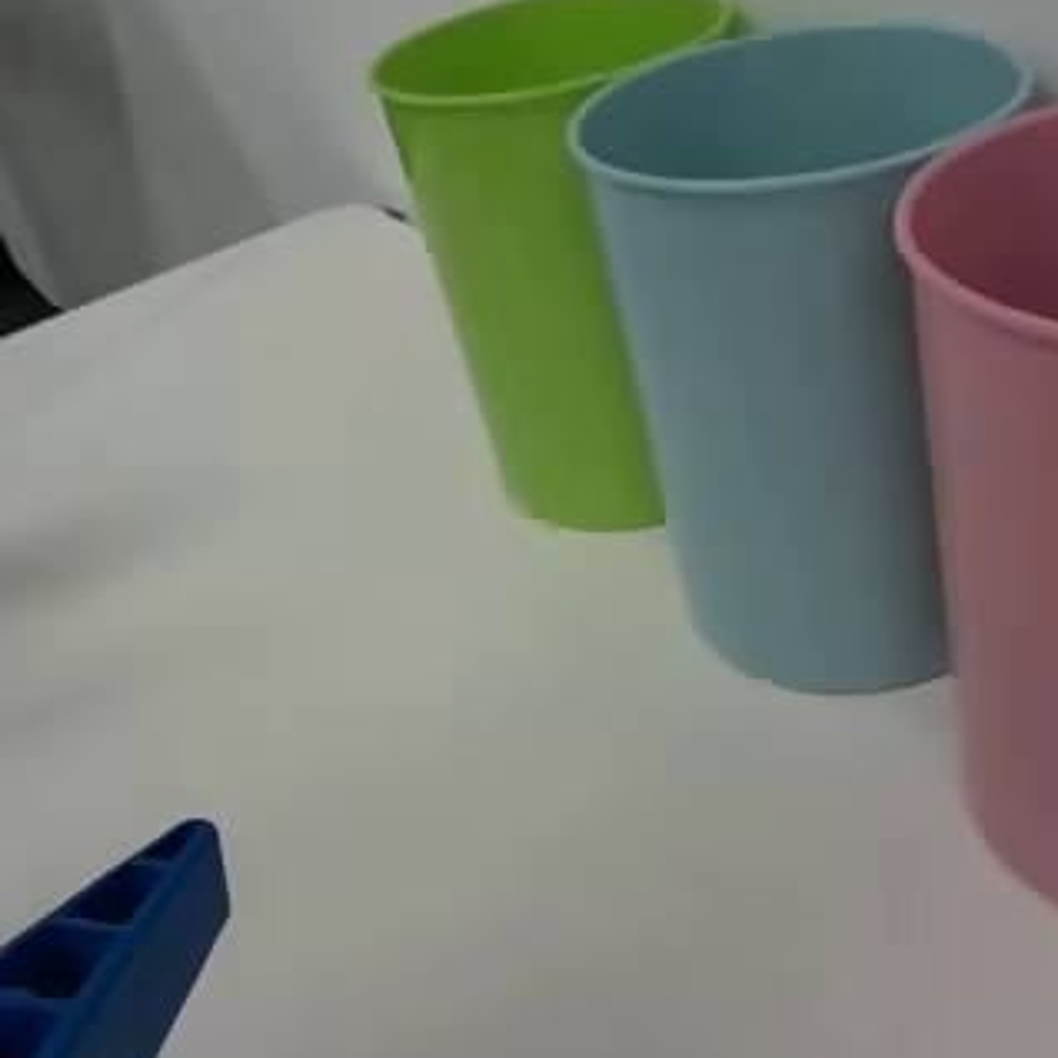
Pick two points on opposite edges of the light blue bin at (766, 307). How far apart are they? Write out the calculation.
Real size ≈ 25.8 cm
Opposite edges: (721, 654), (811, 31)
Size in the image = √((811 - 721)² + (654 - 31)²) = 629 px
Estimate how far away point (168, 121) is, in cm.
147.1
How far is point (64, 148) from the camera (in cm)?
200.0
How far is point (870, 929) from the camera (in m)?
0.435
